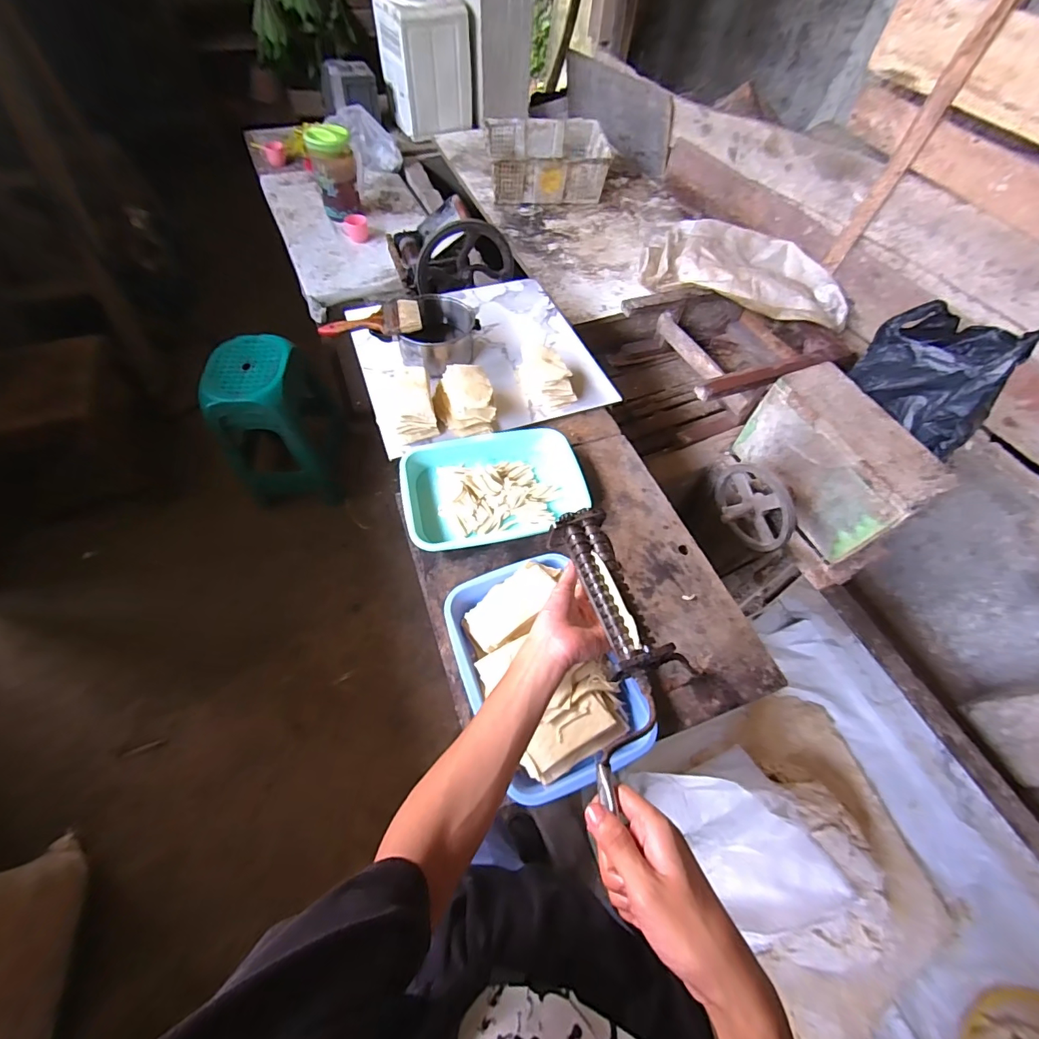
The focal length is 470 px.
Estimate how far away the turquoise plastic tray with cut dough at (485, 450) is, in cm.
85.4
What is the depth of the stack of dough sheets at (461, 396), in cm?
90.5
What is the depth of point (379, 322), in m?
0.954
